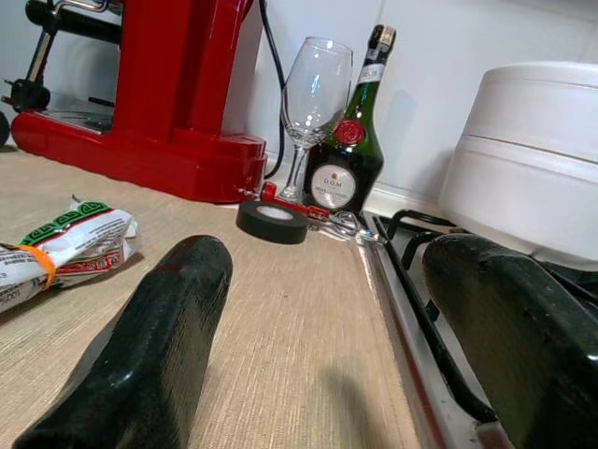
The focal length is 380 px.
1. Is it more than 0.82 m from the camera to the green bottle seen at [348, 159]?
no
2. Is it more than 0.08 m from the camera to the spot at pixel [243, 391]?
yes
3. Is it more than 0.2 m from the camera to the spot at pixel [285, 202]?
yes
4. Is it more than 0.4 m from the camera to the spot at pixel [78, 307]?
no
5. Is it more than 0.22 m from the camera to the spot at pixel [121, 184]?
yes
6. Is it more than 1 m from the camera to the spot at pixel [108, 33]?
no
